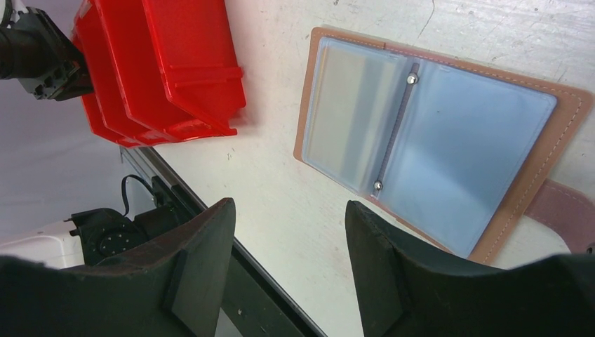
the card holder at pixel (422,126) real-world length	164 millimeters
